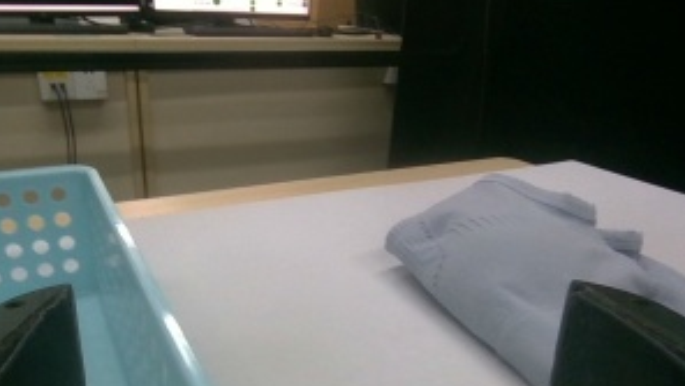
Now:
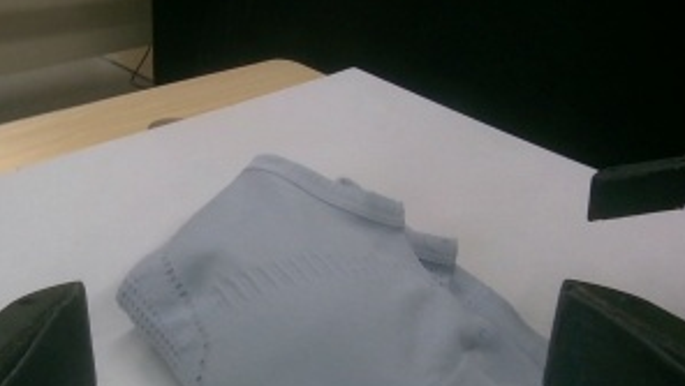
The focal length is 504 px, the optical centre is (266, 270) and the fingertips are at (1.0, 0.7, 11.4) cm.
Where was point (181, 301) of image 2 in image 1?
[428, 239]
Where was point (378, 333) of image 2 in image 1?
[563, 259]
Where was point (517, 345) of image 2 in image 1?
out of view
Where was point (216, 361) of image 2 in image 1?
[449, 263]
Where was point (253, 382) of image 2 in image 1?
[473, 270]
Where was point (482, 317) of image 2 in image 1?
[661, 281]
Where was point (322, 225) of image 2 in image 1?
[531, 210]
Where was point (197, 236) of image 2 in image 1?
[441, 207]
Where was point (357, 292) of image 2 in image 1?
[550, 237]
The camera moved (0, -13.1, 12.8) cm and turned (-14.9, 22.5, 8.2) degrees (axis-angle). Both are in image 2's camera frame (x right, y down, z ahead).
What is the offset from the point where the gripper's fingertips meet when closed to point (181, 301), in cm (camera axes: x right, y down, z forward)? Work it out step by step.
In image 1: (428, 239)
Lens distortion: small
Without the rotation = (428, 239) rotated by (14.9, -22.5, -8.2) degrees = (212, 96)
Disparity in y = 96 - 301 = -205 px
Pixels from centre = 96 - 270 = -174 px
Depth = (focal length * move down - pixels from centre * move ahead) / disparity = (504 * (-13.1) - (-174) * 12.8) / (-205) = (-6602.4 - (-2227.2)) / (-205) = -4375.2 / (-205) = 21.3 cm
Right of the camera = (x - centre x) * depth / focal length = (181 - 266) * 21.3 / 504 = -3.6 cm
Down from the camera = (y - centre y) * depth / focal length = (301 - 270) * 21.3 / 504 = 1.3 cm
Offset = (right, down, depth) - fingertips = (-3.6, 1.3, 21.3) - (1.0, 0.7, 11.4) = (-4.6, 0.6, 9.9) cm
If I closed now, would that point be between the fingertips? no
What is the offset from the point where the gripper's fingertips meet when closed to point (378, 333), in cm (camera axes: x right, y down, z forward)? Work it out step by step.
In image 1: (563, 259)
Lens distortion: small
Without the rotation = (563, 259) rotated by (14.9, -22.5, -8.2) degrees = (331, 108)
Disparity in y = 108 - 333 = -225 px
Pixels from centre = 108 - 270 = -162 px
Depth = (focal length * move down - pixels from centre * move ahead) / disparity = (504 * (-13.1) - (-162) * 12.8) / (-225) = (-6602.4 - (-2073.6)) / (-225) = -4528.8 / (-225) = 20.1 cm
Right of the camera = (x - centre x) * depth / focal length = (378 - 266) * 20.1 / 504 = 4.5 cm
Down from the camera = (y - centre y) * depth / focal length = (333 - 270) * 20.1 / 504 = 2.5 cm
Offset = (right, down, depth) - fingertips = (4.5, 2.5, 20.1) - (1.0, 0.7, 11.4) = (3.5, 1.8, 8.7) cm
If I closed now, would that point be between the fingertips? no
